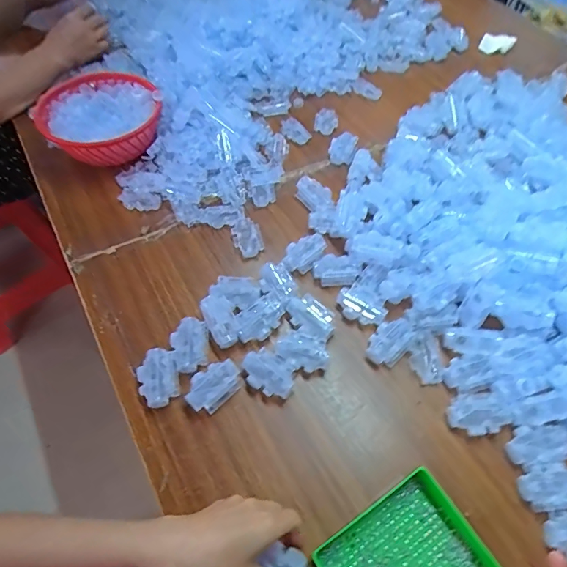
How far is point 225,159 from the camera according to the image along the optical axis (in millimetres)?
673

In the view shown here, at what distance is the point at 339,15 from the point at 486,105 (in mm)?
406

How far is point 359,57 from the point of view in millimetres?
866

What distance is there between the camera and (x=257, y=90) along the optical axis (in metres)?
0.828

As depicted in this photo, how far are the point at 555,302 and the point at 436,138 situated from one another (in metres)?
0.363

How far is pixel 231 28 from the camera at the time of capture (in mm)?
811

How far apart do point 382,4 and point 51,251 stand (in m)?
1.061

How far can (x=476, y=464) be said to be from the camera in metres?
0.479

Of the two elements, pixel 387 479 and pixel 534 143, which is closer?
pixel 387 479

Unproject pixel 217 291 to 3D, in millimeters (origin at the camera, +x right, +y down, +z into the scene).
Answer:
(-89, 10, 557)

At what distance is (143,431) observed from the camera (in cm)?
48.4

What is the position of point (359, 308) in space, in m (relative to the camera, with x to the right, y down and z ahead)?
(0.104, 0.035, 0.564)

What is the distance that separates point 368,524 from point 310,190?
18.47 inches

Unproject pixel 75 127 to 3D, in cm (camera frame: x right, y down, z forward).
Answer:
(-35.1, -26.2, 69.3)

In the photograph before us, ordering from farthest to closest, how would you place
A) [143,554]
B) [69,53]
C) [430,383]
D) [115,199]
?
1. [69,53]
2. [115,199]
3. [430,383]
4. [143,554]

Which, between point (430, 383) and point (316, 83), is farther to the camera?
point (316, 83)

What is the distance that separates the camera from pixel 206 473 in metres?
0.462

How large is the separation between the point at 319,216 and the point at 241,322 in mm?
218

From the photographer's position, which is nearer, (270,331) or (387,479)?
(387,479)

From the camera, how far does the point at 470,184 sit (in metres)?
0.646

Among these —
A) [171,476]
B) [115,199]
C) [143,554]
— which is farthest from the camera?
[115,199]

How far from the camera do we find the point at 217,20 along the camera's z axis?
31.25 inches

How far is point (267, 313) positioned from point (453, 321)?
0.816 feet
